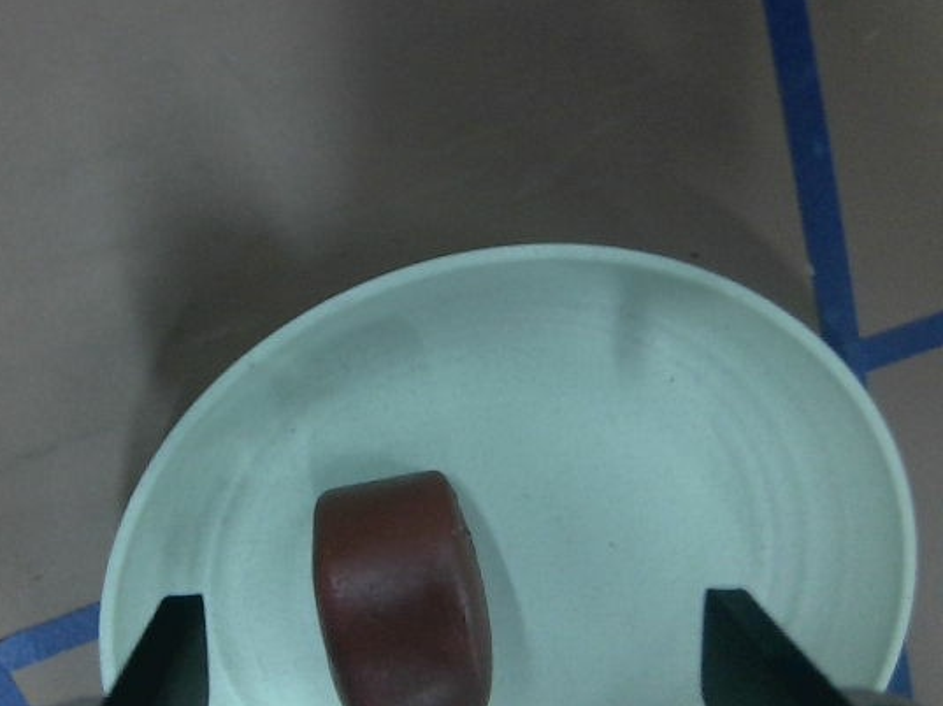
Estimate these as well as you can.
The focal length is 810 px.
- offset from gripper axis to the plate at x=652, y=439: Right by 57 millimetres and up by 21 millimetres
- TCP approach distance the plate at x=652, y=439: 53 millimetres
